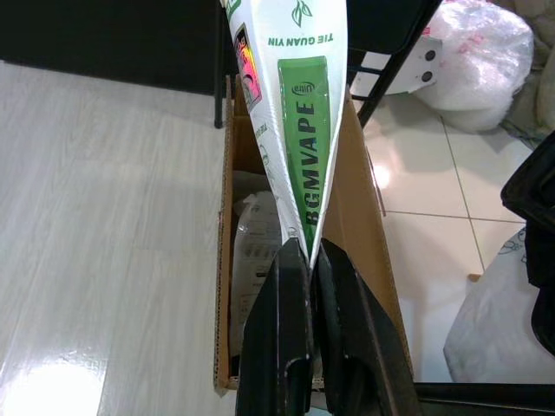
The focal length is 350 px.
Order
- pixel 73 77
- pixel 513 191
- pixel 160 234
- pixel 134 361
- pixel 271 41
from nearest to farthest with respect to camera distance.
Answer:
pixel 271 41
pixel 513 191
pixel 134 361
pixel 160 234
pixel 73 77

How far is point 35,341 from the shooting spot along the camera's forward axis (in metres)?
0.67

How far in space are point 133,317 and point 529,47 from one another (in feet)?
3.79

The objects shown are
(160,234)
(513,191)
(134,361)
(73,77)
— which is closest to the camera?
(513,191)

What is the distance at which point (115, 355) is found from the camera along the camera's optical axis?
26.88 inches

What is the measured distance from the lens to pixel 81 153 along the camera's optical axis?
2.897 feet

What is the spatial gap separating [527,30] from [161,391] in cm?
119.8

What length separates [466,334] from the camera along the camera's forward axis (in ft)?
2.09

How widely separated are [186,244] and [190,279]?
8.3 centimetres

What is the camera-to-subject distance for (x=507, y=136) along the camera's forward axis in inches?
43.55

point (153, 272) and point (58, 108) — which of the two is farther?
point (58, 108)

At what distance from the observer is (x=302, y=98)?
120 mm

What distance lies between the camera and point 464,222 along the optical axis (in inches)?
37.30

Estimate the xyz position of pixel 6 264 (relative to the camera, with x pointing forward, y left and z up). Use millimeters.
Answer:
(735, 570, -127)

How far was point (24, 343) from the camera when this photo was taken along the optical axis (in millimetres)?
669

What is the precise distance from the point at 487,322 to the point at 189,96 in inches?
35.55

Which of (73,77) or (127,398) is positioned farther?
(73,77)

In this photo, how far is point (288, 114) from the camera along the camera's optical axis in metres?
0.12

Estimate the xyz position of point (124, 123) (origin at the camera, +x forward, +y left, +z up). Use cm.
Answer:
(94.2, 41.2, 21.8)

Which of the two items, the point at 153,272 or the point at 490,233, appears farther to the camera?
the point at 490,233

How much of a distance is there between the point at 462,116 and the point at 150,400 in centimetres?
105.9

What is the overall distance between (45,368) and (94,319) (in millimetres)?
111

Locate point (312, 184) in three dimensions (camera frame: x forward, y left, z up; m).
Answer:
(0.112, -0.011, 0.006)
